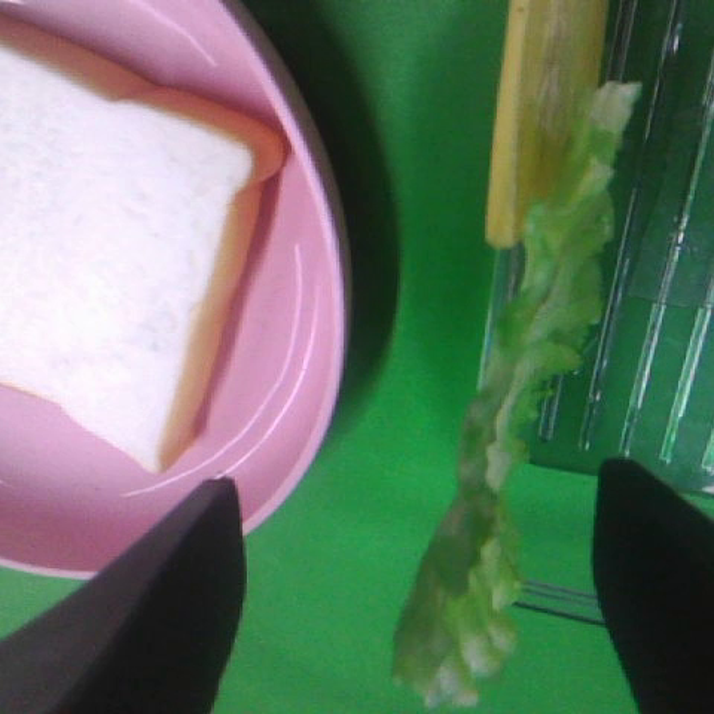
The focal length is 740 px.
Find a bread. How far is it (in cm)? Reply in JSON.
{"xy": [95, 192], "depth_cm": 19.0}
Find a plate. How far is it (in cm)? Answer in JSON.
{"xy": [33, 494], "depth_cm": 25.1}
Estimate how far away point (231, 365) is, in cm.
22.3
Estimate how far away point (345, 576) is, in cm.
25.4
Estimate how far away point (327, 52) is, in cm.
19.0
